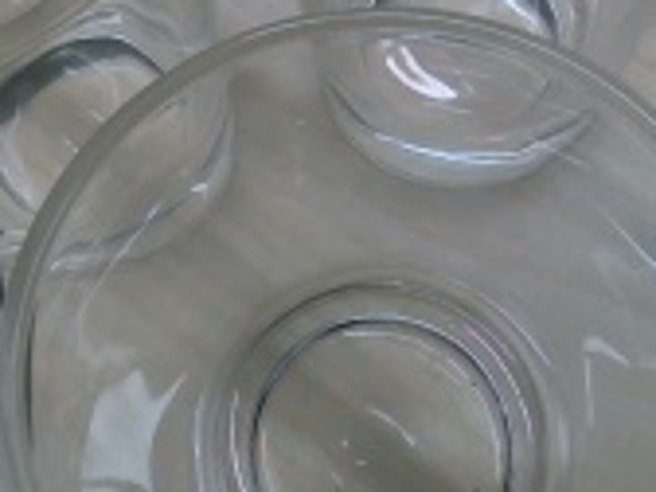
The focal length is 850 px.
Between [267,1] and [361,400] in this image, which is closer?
[361,400]

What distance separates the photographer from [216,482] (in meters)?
0.16

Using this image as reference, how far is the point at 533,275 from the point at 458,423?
33mm

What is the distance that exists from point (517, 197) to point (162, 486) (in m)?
0.09

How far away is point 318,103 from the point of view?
0.609 ft

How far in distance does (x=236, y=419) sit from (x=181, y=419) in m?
0.01

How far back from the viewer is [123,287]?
0.566 feet

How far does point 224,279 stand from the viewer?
17.2cm

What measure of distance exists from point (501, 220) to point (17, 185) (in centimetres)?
9.8

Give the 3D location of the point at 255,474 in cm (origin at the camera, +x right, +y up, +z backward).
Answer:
(-1.3, -4.2, -15.9)

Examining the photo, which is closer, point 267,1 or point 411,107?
point 411,107

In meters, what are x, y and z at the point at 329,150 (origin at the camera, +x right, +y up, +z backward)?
(0.000, 0.021, -0.181)

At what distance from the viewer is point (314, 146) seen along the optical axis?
0.596ft

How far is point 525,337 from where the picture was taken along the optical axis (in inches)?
6.49

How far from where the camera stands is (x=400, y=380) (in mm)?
163

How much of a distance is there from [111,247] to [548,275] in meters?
0.09

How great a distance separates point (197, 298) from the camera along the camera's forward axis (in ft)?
0.56

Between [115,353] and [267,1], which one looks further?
[267,1]

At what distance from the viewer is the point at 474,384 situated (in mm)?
162

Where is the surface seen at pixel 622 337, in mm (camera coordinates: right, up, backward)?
(57, -17, -164)

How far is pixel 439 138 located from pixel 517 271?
1.22 inches
